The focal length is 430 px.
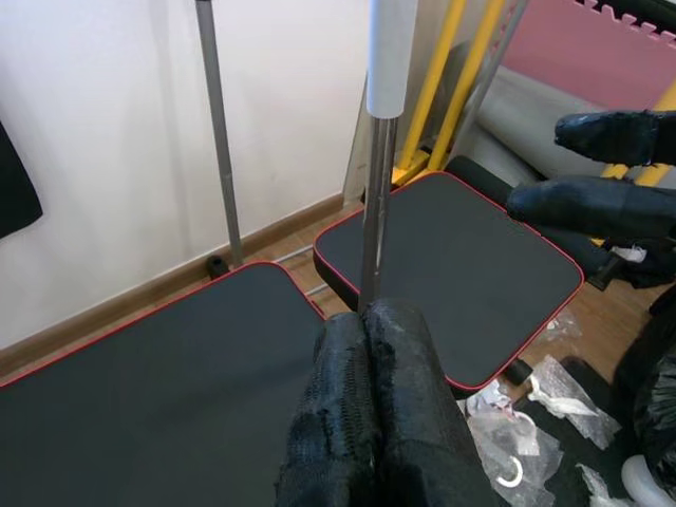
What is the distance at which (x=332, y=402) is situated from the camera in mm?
69

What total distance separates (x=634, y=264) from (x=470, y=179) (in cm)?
83.7

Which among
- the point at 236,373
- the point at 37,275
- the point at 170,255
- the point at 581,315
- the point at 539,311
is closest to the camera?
the point at 236,373

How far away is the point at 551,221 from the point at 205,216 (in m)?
0.853

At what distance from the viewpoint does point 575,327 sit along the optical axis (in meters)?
1.098

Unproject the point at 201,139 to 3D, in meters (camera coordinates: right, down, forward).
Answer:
(-0.266, -0.212, 0.800)

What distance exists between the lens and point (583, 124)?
19.8 centimetres

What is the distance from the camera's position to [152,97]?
681 millimetres

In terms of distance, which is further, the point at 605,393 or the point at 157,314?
the point at 605,393

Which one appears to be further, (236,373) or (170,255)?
(170,255)

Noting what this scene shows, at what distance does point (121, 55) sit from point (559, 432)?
3.539ft

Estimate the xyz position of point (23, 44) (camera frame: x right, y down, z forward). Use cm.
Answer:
(-39.4, -25.7, 52.6)

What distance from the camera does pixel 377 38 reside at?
0.226 m

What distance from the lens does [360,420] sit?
66 millimetres

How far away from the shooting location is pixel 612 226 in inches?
7.22

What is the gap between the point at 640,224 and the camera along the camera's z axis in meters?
0.178

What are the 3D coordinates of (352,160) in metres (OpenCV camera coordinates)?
(0.025, -0.256, 1.179)

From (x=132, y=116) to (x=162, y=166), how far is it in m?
0.116

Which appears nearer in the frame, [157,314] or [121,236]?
[157,314]

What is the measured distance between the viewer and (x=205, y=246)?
39.93 inches

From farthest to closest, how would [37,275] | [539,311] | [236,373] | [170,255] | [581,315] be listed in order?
1. [581,315]
2. [170,255]
3. [37,275]
4. [539,311]
5. [236,373]

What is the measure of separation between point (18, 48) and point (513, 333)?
2.304 feet

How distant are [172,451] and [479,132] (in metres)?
1.090
